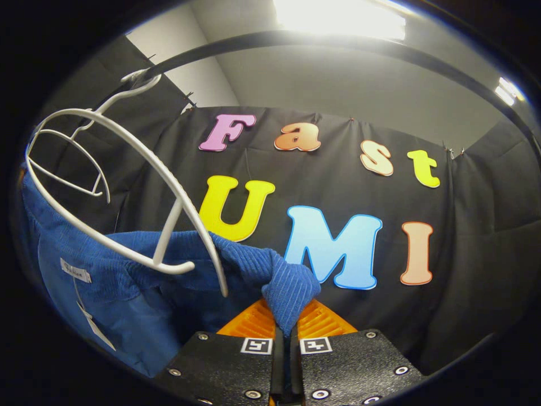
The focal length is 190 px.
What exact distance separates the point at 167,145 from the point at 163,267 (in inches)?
41.53

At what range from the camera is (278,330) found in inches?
3.10

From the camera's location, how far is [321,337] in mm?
63

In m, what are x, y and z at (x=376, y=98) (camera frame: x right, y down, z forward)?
(1.146, -1.357, 1.450)

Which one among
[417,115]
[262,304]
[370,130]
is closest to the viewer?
[262,304]

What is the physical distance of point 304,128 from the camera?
0.85 metres

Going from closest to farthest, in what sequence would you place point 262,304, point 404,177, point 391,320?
1. point 262,304
2. point 391,320
3. point 404,177

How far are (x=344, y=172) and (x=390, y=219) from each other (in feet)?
0.94

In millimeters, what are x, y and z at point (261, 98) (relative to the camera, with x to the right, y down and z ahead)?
(-156, -1561, 2034)

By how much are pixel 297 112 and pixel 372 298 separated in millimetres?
1084

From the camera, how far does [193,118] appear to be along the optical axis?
98.7 centimetres

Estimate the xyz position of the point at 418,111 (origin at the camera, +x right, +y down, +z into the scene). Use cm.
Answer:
(166.8, -123.2, 129.6)

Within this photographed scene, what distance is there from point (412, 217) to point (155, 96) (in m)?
1.61

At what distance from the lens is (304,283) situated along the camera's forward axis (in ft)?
0.37

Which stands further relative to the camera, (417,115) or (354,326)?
(417,115)

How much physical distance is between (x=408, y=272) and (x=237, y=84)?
263.3 cm

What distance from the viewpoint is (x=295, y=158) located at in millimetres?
763

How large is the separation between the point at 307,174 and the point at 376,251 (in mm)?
430

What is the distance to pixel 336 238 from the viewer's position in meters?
0.58

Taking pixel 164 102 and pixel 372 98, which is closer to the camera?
pixel 164 102

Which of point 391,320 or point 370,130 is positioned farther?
point 370,130

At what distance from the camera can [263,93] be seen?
76.19 inches

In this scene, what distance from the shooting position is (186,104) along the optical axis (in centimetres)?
107.2
